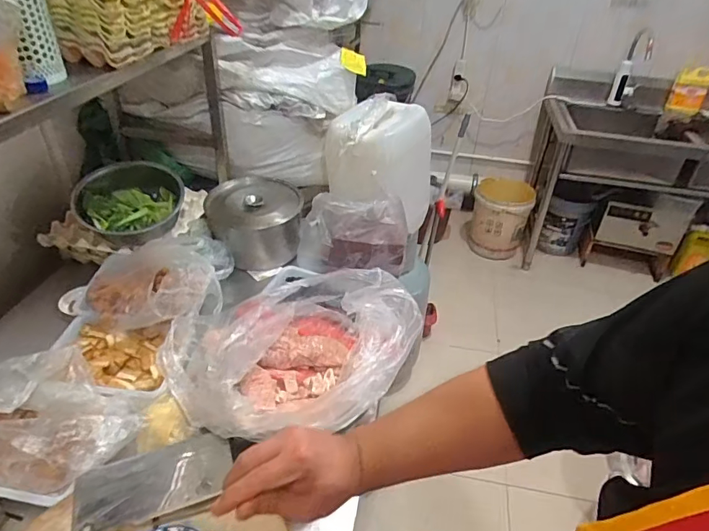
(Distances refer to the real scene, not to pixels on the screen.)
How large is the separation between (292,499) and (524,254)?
2.465 m

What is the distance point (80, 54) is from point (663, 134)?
242.3 cm

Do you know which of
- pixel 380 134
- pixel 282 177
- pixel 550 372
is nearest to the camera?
pixel 550 372

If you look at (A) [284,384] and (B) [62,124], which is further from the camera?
(B) [62,124]

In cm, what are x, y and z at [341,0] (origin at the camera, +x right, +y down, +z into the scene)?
(-4.2, -88.9, 160.7)

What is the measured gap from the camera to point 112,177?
1.190 meters

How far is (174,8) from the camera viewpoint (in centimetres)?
93.1

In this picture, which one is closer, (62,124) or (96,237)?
(96,237)

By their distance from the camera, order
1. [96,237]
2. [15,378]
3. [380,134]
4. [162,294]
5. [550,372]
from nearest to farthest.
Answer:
1. [550,372]
2. [15,378]
3. [162,294]
4. [96,237]
5. [380,134]

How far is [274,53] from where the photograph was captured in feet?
4.407

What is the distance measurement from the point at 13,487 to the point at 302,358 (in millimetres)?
438

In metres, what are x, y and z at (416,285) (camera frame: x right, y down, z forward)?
(0.221, 0.072, 1.689)

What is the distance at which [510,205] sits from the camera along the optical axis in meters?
2.627

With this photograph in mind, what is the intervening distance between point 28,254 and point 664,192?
2.519 meters

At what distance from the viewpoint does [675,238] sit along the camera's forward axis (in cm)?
244.0

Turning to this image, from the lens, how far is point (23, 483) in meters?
0.685

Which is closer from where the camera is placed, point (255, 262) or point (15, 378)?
point (15, 378)

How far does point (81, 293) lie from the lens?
1088 mm

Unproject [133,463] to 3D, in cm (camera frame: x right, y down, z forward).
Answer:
(-32.1, 28.8, 70.4)

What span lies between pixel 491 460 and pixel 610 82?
2.309 m

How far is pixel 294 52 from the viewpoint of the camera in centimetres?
136.5

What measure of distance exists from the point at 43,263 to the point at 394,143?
984mm

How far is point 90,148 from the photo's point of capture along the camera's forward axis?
141.1 cm
